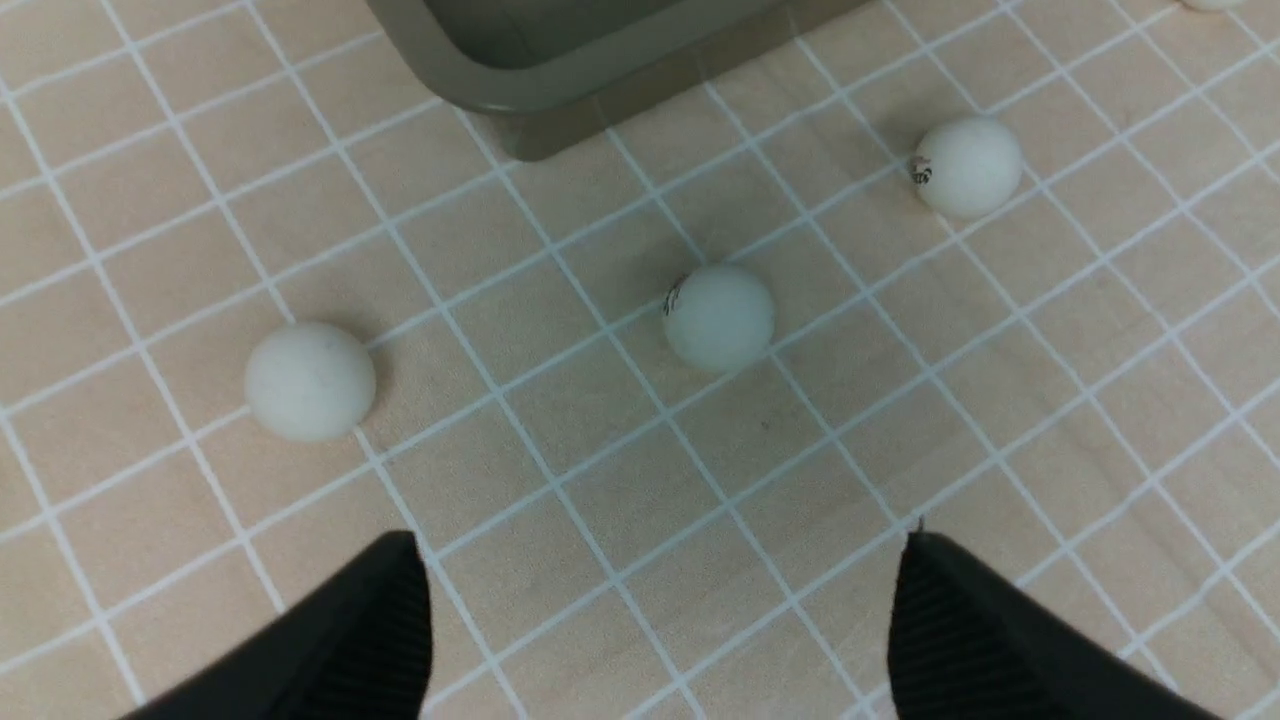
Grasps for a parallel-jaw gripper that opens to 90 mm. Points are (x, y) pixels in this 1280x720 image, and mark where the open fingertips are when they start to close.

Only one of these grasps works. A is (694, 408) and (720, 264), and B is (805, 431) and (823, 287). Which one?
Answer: A

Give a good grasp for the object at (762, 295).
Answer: [[636, 300], [786, 370]]

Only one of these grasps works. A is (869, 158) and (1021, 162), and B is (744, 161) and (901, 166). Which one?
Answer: A

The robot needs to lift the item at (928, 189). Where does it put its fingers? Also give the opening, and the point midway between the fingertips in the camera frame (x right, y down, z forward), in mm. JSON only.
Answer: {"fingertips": [[888, 142], [1014, 232]], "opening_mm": 61, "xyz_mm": [123, -74, 362]}

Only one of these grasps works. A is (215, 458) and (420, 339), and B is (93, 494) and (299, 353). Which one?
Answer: A

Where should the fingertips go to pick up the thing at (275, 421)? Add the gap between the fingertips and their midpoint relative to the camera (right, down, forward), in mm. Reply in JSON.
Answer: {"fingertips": [[239, 451], [399, 345]], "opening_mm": 62, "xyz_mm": [-110, 8, 307]}

